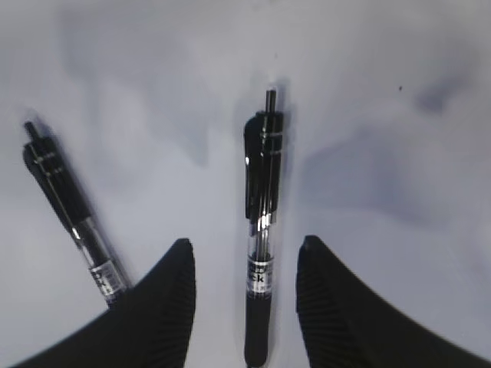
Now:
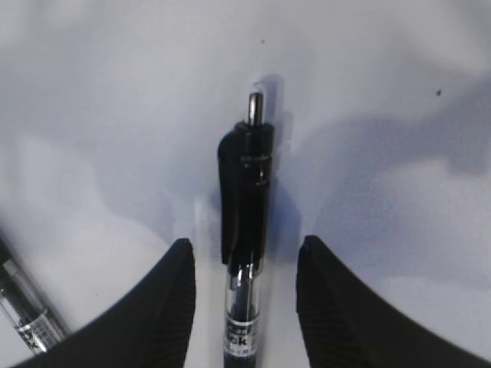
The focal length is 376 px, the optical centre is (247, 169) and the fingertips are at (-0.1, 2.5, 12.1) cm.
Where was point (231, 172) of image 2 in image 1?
[252, 146]
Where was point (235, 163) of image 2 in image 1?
[256, 139]
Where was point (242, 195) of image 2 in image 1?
[260, 162]
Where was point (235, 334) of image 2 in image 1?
[254, 273]
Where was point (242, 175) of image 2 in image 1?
[260, 148]
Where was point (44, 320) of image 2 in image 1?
[111, 264]
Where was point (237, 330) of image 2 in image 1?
[256, 269]
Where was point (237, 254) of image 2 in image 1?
[257, 207]
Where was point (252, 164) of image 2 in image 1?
[268, 138]
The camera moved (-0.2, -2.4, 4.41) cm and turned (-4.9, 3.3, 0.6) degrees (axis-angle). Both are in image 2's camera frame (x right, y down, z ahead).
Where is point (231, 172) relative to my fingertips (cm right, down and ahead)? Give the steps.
Same point in image 1: (252, 146)
Lens distortion: small
With the camera's turn undone = (252, 146) rotated by (4.9, -3.3, -0.6) degrees = (230, 113)
Parallax in y = 113 - 172 = -59 px
Pixels from centre = 113 - 169 = -56 px
Depth = (focal length * move down - pixels from centre * move ahead) / parallax = (376 * (-2.4) - (-56) * 4.41) / (-59) = (-902.4 - (-246.96)) / (-59) = -655.44 / (-59) = 11.1 cm
Right of the camera = (x - centre x) * depth / focal length = (231 - 247) * 11.1 / 376 = -0.5 cm
Down from the camera = (y - centre y) * depth / focal length = (172 - 169) * 11.1 / 376 = 0.1 cm
Offset = (right, down, depth) - fingertips = (-0.5, 0.1, 11.1) - (-0.1, 2.5, 12.1) = (-0.4, -2.4, -1.0) cm
Is that point where the fingertips would close? no
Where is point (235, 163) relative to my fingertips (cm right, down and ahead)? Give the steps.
Same point in image 1: (256, 139)
Lens distortion: small
With the camera's turn undone = (256, 139) rotated by (4.9, -3.3, -0.6) degrees = (234, 106)
Parallax in y = 106 - 163 = -57 px
Pixels from centre = 106 - 169 = -63 px
Depth = (focal length * move down - pixels from centre * move ahead) / parallax = (376 * (-2.4) - (-63) * 4.41) / (-57) = (-902.4 - (-277.83)) / (-57) = -624.57 / (-57) = 11.0 cm
Right of the camera = (x - centre x) * depth / focal length = (235 - 247) * 11.0 / 376 = -0.4 cm
Down from the camera = (y - centre y) * depth / focal length = (163 - 169) * 11.0 / 376 = -0.2 cm
Offset = (right, down, depth) - fingertips = (-0.4, -0.2, 11.0) - (-0.1, 2.5, 12.1) = (-0.3, -2.7, -1.1) cm
Is that point where the fingertips would close? no
